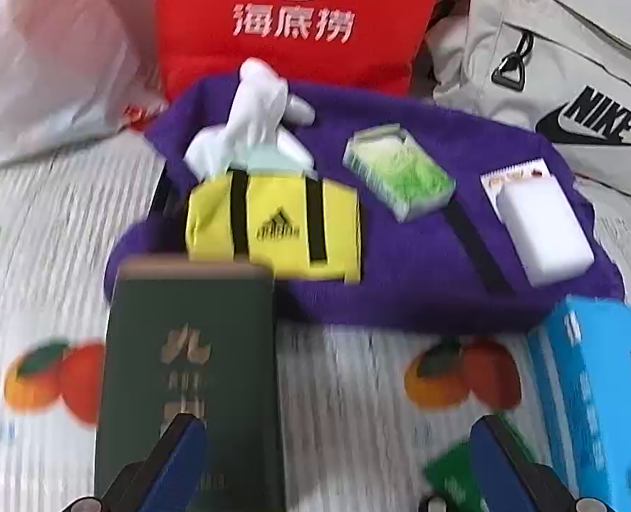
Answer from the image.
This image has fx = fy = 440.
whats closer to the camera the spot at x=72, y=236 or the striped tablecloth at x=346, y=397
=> That's the striped tablecloth at x=346, y=397.
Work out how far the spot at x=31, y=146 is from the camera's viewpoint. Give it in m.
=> The camera is 0.291 m from the spot at x=31, y=146.
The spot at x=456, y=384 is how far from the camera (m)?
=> Looks like 0.252 m.
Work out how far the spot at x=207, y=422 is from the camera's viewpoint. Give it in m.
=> It's roughly 0.159 m from the lens.
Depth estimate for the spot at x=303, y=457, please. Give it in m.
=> Maybe 0.214 m.
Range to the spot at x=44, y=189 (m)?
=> About 0.299 m.
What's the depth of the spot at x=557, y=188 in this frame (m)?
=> About 0.309 m.
